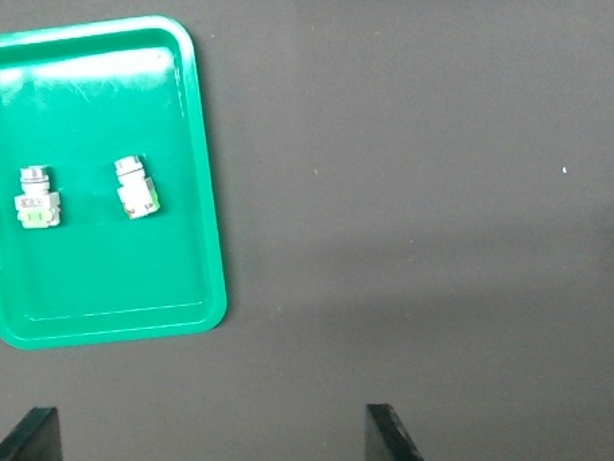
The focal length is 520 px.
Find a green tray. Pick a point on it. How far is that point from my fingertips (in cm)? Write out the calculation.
Where the fingertips would meet: at (215, 440), depth ≈ 16.4 cm
Green tray: at (74, 99), depth ≈ 54.8 cm
Forward = object depth − fingertip depth = 54.8 − 16.4 = 38.4 cm
Right of the fingertips ≈ -17.2 cm
Down from the fingertips ≈ -21.4 cm
Total distance = √(forward² + right² + down²) = √(38.4² + (-17.2)² + (-21.4)²) = 47.2 cm
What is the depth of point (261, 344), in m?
0.61
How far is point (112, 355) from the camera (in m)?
0.62
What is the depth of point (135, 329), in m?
0.58
